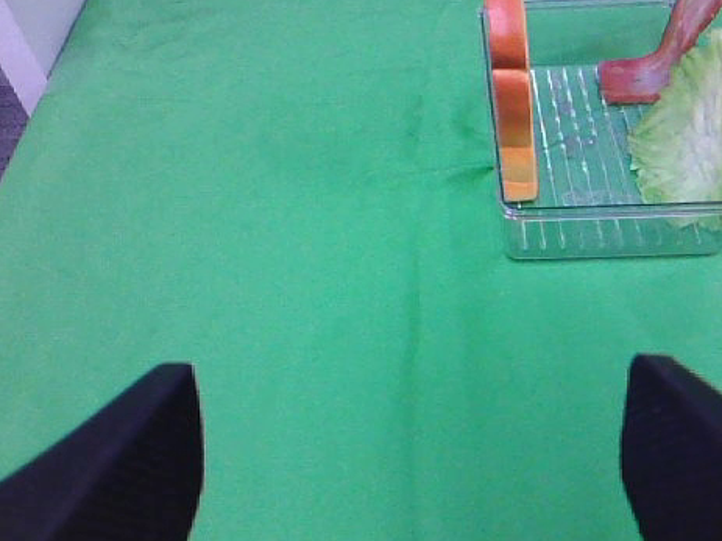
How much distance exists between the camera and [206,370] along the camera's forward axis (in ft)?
1.364

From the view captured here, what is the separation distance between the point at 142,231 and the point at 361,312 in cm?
14.9

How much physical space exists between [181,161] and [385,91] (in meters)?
0.147

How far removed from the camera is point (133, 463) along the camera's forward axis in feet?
0.318

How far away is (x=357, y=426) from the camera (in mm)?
388

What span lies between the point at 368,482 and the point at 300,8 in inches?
15.25

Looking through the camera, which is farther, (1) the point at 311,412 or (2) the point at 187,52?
(2) the point at 187,52

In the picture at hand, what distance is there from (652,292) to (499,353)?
94 mm

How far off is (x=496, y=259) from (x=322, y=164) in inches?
5.28

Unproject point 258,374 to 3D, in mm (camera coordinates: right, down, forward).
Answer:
(-53, 54, 411)

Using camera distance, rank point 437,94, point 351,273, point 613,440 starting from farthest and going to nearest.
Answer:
point 437,94
point 351,273
point 613,440

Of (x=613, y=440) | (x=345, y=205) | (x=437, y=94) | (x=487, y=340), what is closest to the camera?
(x=613, y=440)

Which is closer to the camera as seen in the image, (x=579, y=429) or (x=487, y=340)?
(x=579, y=429)

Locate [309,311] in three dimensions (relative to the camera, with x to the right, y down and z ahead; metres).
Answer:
(-0.028, 0.022, 0.431)

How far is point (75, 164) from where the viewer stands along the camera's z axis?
1.698 feet

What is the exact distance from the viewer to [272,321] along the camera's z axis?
0.429 meters

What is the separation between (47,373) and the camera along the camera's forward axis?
42.4 cm

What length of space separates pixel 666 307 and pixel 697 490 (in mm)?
338

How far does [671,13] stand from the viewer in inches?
19.23

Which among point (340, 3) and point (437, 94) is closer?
point (437, 94)

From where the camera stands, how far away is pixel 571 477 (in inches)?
14.29

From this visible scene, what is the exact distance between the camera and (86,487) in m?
0.086

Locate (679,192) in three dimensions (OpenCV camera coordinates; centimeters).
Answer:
(19.0, -4.6, 44.9)
